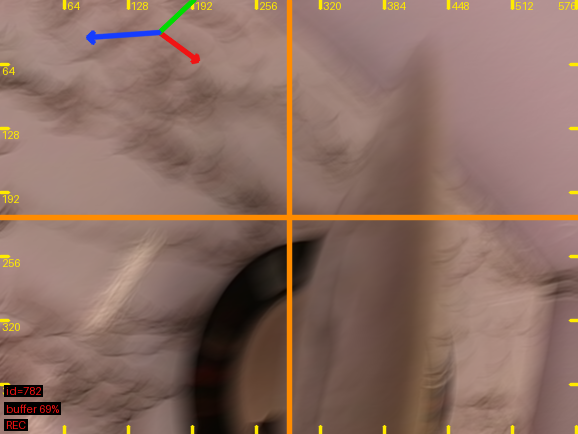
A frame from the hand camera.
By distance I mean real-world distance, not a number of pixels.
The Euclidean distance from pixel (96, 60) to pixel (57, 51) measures 1.3 inches.
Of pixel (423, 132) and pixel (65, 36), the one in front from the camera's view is pixel (423, 132).
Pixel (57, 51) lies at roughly 10.1 inches from the camera.
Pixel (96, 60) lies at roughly 10.7 inches from the camera.
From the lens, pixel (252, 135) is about 12.6 inches away.
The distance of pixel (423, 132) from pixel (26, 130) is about 10.3 inches.
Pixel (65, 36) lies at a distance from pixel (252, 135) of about 6.9 inches.
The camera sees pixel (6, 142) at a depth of 8.7 inches.
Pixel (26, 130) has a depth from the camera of 9.1 inches.
